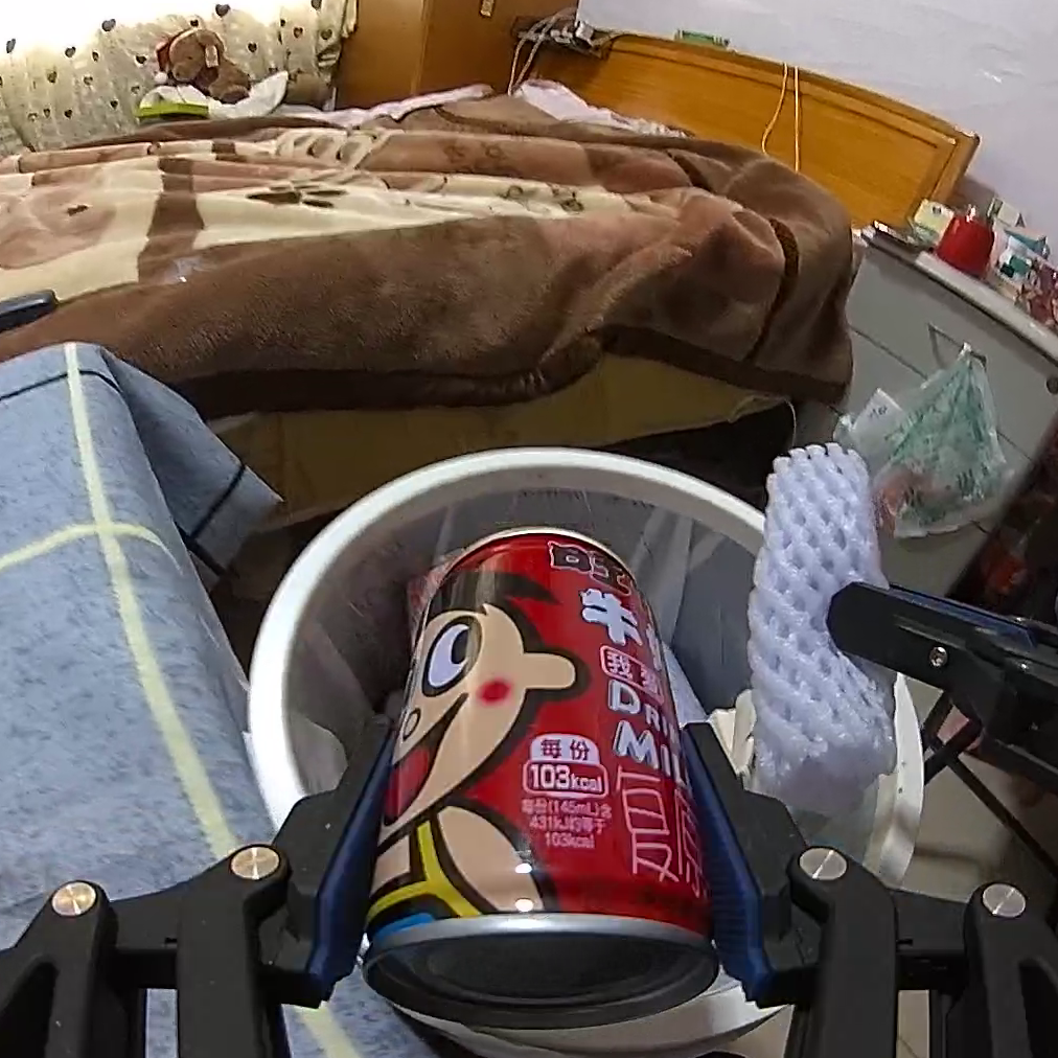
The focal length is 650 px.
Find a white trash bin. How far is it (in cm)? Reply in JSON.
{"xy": [332, 652], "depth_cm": 23.7}
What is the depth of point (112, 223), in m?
0.61
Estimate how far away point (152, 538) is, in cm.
23.3
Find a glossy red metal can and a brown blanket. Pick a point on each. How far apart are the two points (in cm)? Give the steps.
Glossy red metal can: pixel (542, 883), depth ≈ 7.0 cm
Brown blanket: pixel (472, 251), depth ≈ 59.7 cm
Offset across the image ≈ 37.2 cm
Depth offset = 59.7 - 7.0 = 52.7 cm
Distance = sqrt(offset across the image^2 + depth offset^2) = sqrt(37.2^2 + 52.7^2) = 64.5 cm
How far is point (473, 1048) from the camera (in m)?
0.13
